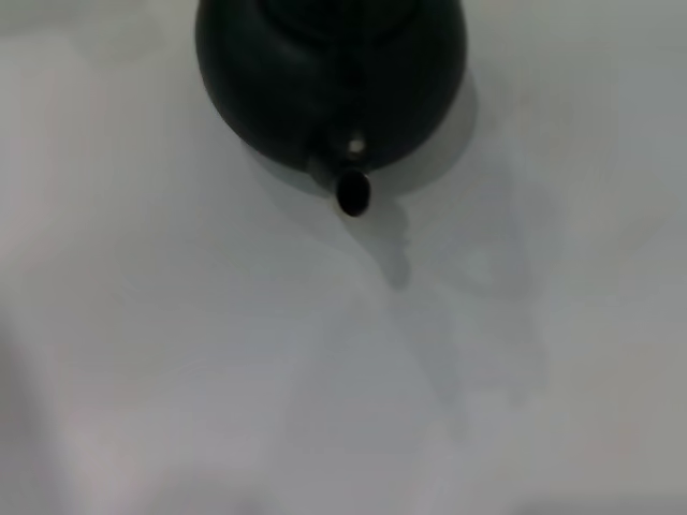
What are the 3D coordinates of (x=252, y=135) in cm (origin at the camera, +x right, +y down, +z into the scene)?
(-4.3, -5.4, 28.6)

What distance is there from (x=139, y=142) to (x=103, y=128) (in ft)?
0.06

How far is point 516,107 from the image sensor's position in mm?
358

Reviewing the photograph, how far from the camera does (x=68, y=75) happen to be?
1.103 feet

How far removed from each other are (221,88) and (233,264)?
0.08 meters

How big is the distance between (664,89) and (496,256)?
150 mm

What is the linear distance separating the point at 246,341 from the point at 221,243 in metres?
0.05

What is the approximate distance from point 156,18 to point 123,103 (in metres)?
0.06

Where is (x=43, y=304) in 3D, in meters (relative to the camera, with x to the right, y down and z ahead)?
(-0.137, 0.020, 0.292)

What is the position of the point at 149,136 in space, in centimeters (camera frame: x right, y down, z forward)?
(-10.1, -6.1, 32.8)

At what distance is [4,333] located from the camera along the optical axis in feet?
0.94

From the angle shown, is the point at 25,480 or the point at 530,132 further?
the point at 530,132

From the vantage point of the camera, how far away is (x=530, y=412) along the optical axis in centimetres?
29.9

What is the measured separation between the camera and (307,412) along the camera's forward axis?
0.948 ft

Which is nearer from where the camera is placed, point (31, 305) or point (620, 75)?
point (31, 305)

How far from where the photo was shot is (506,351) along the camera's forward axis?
12.14 inches

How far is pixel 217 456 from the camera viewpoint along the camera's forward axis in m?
0.28

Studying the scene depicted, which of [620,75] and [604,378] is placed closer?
[604,378]

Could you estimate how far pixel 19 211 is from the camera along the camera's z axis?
307 millimetres

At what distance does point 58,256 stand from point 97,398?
6.9 centimetres

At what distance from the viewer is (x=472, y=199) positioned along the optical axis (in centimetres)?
33.5
